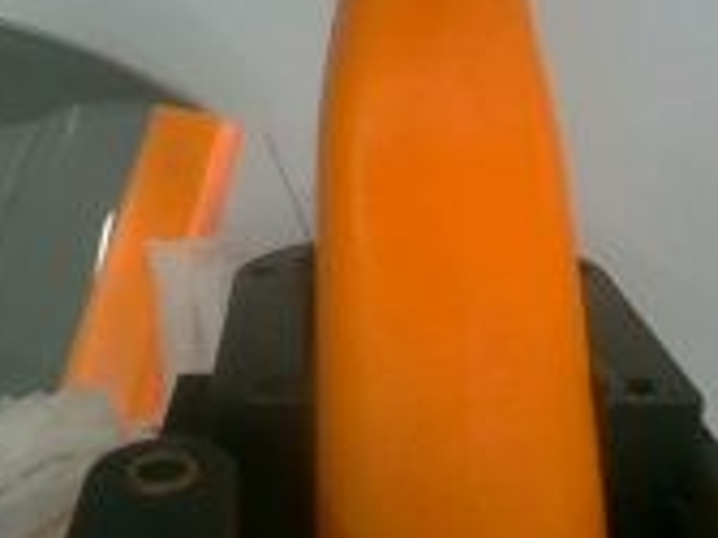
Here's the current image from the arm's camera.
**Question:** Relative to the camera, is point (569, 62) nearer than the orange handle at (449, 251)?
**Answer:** No.

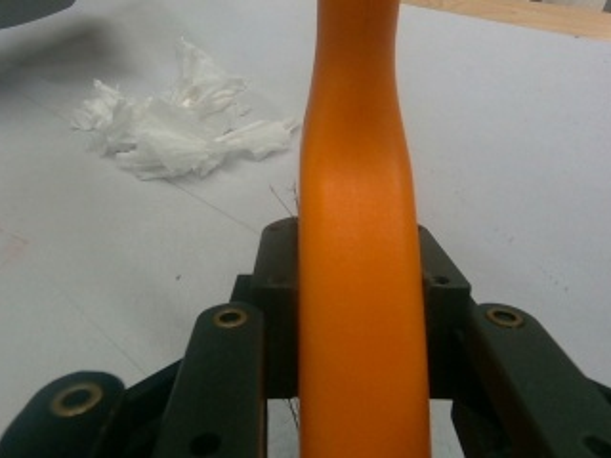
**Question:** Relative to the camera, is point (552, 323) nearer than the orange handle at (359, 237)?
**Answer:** No.

